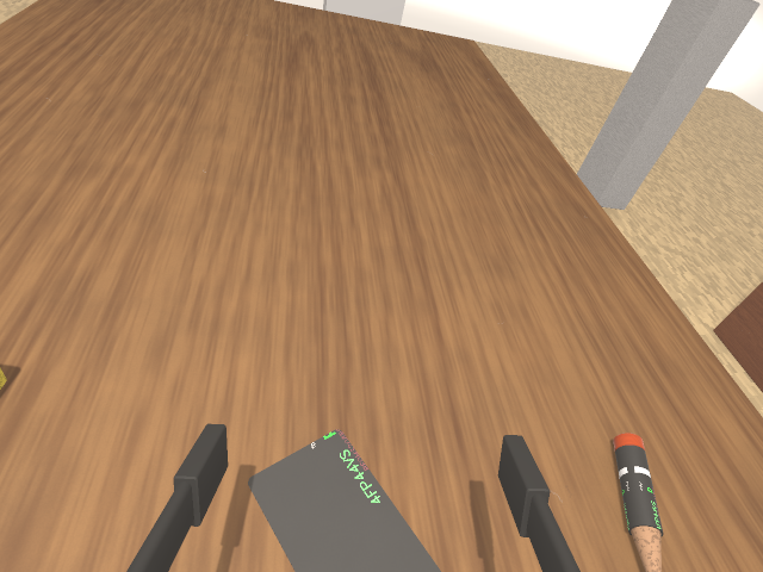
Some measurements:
### What two moves in the plane normal to the approach direction would put the TCP in line with the marker seen at [639, 499] in cm?
Right 14.1 centimetres, then down 6.6 centimetres.

### Advance the TCP 20 centimetres along its approach direction: would it remain short of pixel [619, 458]?
Nope.

### How far away from the viewer does the marker seen at [639, 499] sit in cm?
24.5 centimetres.

### Up or down, in the image from the gripper's camera, to point the fingers at the card seen at [335, 513]?
Down.

### Still short of the card seen at [335, 513] after the jaws advance 1 centimetre straight ahead?
Yep.

### How far left or right, up or down, and forward or back must the fingertips move to reach pixel [277, 241] in cm?
Left 7.1 centimetres, then up 4.2 centimetres, then forward 20.0 centimetres.

